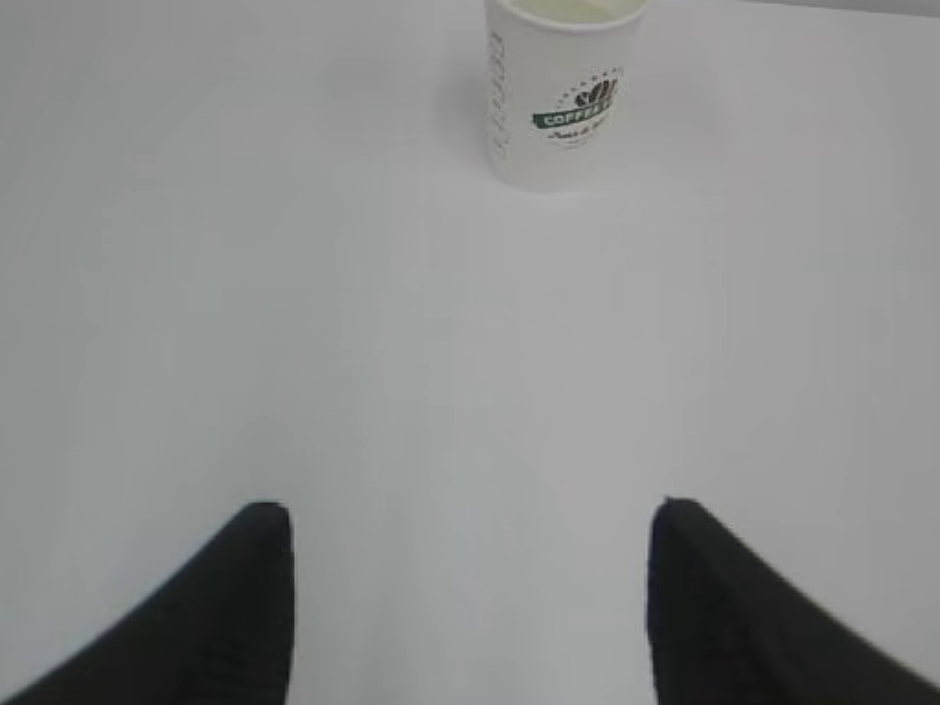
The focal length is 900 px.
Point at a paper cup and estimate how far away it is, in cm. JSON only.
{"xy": [565, 57], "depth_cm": 42.3}
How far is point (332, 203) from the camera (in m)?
0.490
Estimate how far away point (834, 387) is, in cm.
42.6
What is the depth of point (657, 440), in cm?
40.4
